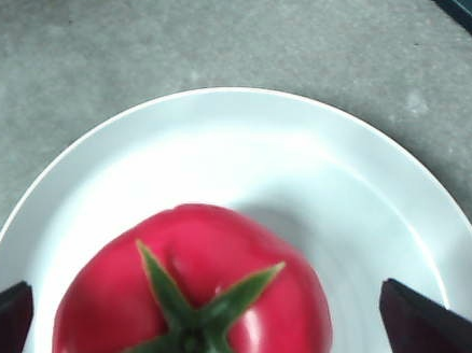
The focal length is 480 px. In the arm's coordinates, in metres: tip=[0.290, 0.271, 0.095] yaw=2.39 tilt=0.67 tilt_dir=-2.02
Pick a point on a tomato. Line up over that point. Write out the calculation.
Tomato: pixel (113, 314)
Spot straight below the gripper: (210, 295)
Gap right in the image ≈ -0.026 m
Gap up in the image ≈ -0.005 m
Image right, in the arm's axes = (cos(yaw), sin(yaw)) = (cos(2.39), sin(2.39)) = (-0.731, 0.683)
Image up, in the arm's axes = (-sin(yaw), cos(yaw)) = (-0.683, -0.731)
Move = gap right × image right + gap up × image up = -0.026 × (-0.731, 0.683) + (-0.005) × (-0.683, -0.731) = (0.022, -0.014) m
Goal = tip + move = (0.290, 0.271) + (0.022, -0.014) = (0.312, 0.257) m
Distance to move = √(0.022² + (-0.014)²) = 0.026 m
Lined up before the move (within 0.02 m)? 0.026 ≥ 0.02, so no
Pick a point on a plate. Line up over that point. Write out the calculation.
Plate: pixel (280, 158)
Spot straight below the gripper: (210, 295)
Gap right in the image ≈ 0.015 m
Gap up in the image ≈ 0.053 m
Image right, in the arm's axes = (cos(yaw), sin(yaw)) = (cos(2.39), sin(2.39)) = (-0.731, 0.683)
Image up, in the arm's axes = (-sin(yaw), cos(yaw)) = (-0.683, -0.731)
Move = gap right × image right + gap up × image up = 0.015 × (-0.731, 0.683) + 0.053 × (-0.683, -0.731) = (-0.047, -0.028) m
Goal = tip + move = (0.290, 0.271) + (-0.047, -0.028) = (0.243, 0.243) m
Distance to move = √((-0.047)² + (-0.028)²) = 0.055 m
Lined up before the move (within 0.02 m)? 0.055 ≥ 0.02, so no
